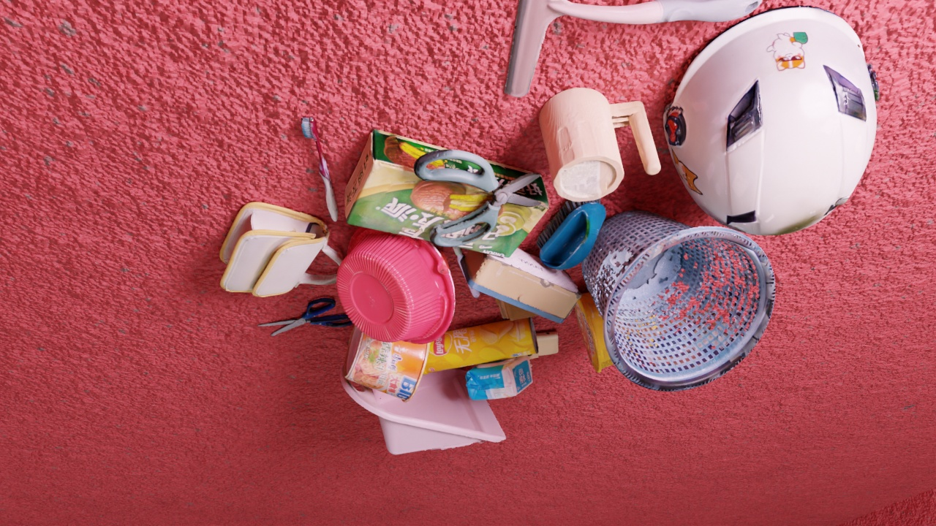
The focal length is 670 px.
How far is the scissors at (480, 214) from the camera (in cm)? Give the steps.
Edges: (416, 175), (540, 175)
Real span across the line of sight ≈ 14.6 cm
Span in the image = 540 - 416 = 124 px
Depth = focal length × real span / span in the image = 670 × 14.6 / 124 = 78.9 cm
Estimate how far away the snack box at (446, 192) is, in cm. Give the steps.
Edges: (351, 173), (540, 219)
Real span across the line of sight ≈ 24.8 cm
Span in the image = √((540 - 351)² + (219 - 173)²) = 195 px
Depth = focal length × real span / span in the image = 670 × 24.8 / 195 = 85.2 cm
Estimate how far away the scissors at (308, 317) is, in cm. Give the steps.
Edges: (258, 325), (345, 314)
Real span across the line of sight ≈ 14.9 cm
Span in the image = √((345 - 258)² + (325 - 314)²) = 88 px
Depth = focal length × real span / span in the image = 670 × 14.9 / 88 = 113.4 cm
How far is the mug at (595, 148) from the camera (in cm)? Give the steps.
Edges: (571, 88), (601, 198)
Real span across the line of sight ≈ 13.0 cm
Span in the image = √((601 - 571)² + (198 - 88)²) = 114 px
Depth = focal length × real span / span in the image = 670 × 13.0 / 114 = 76.4 cm
